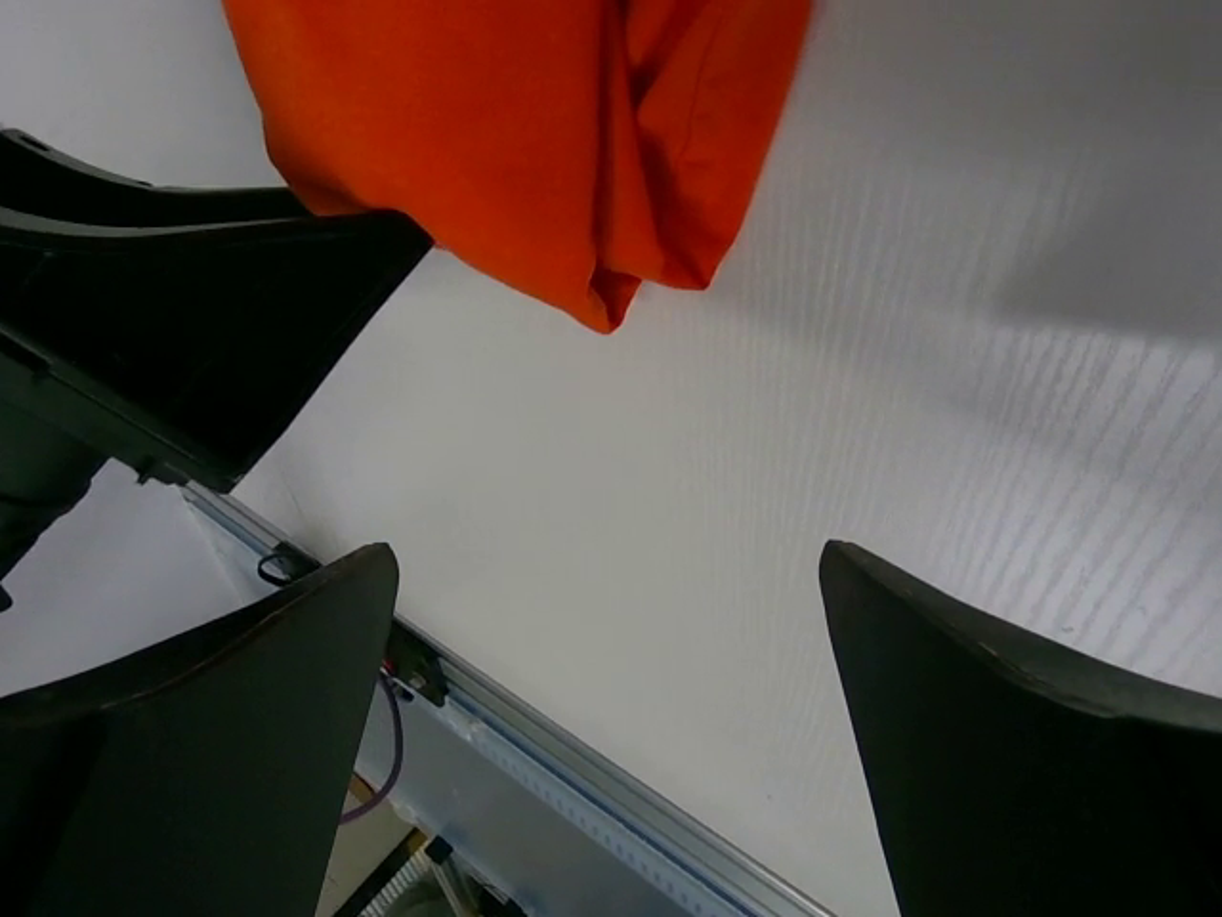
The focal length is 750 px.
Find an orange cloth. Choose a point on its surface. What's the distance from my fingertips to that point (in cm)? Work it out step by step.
Where the fingertips would meet: pixel (606, 557), depth ≈ 14.9 cm
Orange cloth: pixel (575, 144), depth ≈ 17.8 cm
Forward = object depth − fingertip depth = 17.8 − 14.9 = 2.9 cm
Right of the fingertips ≈ -0.8 cm
Down from the fingertips ≈ -9.5 cm
Straight-line distance = √(forward² + right² + down²) = √(2.9² + (-0.8)² + (-9.5)²) = 10.0 cm
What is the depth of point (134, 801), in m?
0.070
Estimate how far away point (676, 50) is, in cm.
15.7
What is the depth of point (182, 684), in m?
0.078
